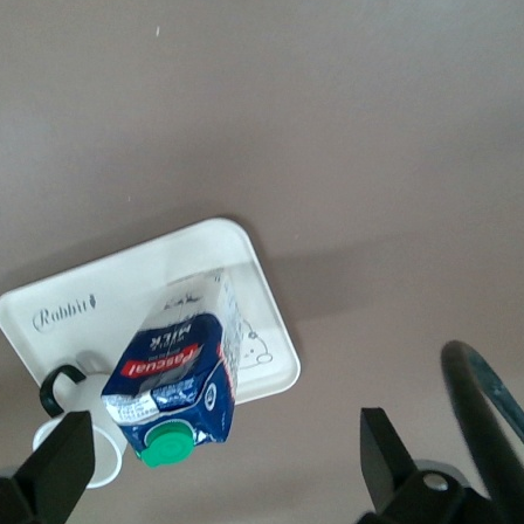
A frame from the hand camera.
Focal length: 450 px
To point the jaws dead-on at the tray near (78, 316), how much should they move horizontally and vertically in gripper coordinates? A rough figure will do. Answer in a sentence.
The sideways and vertical offset from the gripper's axis to the tray near (78, 316) is 0.19 m to the left and 0.05 m down.

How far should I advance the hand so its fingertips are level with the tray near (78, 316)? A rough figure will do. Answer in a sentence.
In the gripper's forward direction, the gap from the tips to the tray near (78, 316) measures 0.34 m.

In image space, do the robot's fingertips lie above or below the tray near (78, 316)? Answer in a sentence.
In the frame, the robot's fingertips are below the tray near (78, 316).

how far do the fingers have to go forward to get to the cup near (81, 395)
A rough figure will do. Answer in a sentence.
Along the tool axis, the cup near (81, 395) sits beyond the tool tip by 0.32 m.

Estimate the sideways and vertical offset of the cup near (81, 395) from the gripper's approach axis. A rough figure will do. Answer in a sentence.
The sideways and vertical offset from the gripper's axis to the cup near (81, 395) is 0.18 m to the left and 0.14 m down.

